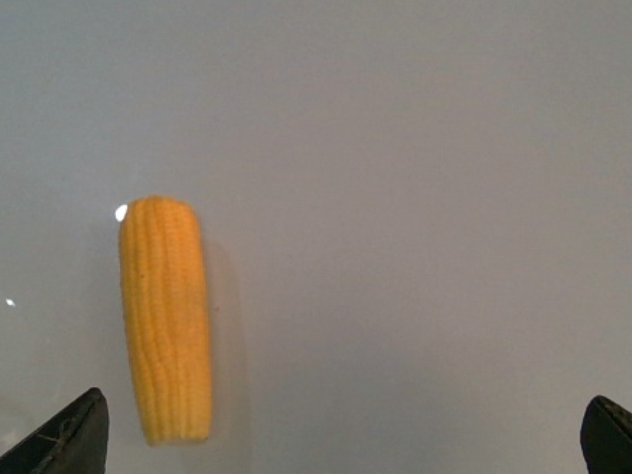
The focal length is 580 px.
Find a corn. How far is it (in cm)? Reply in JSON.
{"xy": [162, 281], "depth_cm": 33.3}
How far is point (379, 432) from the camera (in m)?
0.34
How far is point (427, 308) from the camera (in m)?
0.36
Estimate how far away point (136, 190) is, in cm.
42.0
